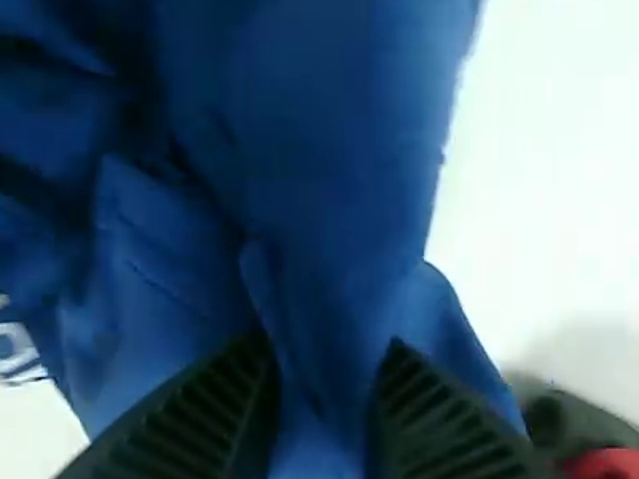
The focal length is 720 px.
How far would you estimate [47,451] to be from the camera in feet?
0.794

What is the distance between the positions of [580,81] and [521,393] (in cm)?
11.4

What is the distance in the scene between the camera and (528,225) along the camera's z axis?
0.805 feet

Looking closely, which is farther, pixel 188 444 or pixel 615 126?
pixel 615 126

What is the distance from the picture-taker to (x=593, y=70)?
235 millimetres

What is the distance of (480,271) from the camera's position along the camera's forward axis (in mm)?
247

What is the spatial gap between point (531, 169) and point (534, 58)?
37 millimetres

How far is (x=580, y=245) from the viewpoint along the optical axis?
250 mm

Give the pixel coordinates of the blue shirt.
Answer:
(238, 88)

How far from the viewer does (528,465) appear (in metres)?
0.093

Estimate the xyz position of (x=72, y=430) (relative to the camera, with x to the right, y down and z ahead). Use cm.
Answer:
(-8.0, 6.2, 24.1)

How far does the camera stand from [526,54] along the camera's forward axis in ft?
0.758

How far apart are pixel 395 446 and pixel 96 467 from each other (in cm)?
3.9

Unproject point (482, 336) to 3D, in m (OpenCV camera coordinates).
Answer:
(0.058, 0.035, 0.254)

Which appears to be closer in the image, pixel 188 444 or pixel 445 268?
pixel 188 444

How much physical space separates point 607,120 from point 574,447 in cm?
11.1

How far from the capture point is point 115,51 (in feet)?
0.626
